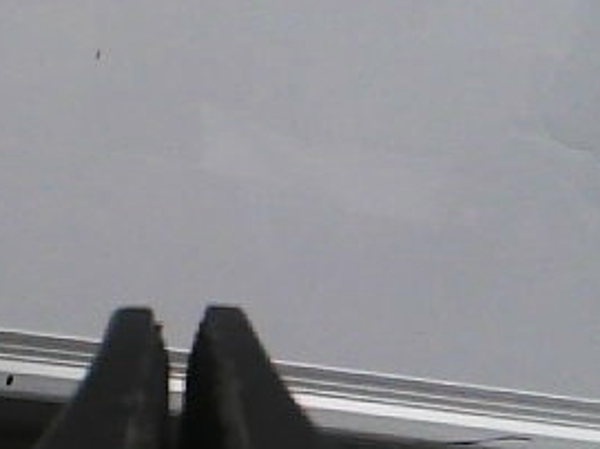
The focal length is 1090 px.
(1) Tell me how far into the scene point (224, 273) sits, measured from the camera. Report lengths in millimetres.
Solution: Around 298 mm.
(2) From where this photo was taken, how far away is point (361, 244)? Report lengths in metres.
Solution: Around 0.298 m.
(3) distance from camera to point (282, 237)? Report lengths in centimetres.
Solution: Around 29.5 cm.
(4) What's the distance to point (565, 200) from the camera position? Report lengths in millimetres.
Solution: Around 297 mm.
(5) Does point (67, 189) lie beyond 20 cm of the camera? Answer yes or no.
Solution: Yes.
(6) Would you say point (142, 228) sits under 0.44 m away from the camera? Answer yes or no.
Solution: Yes.
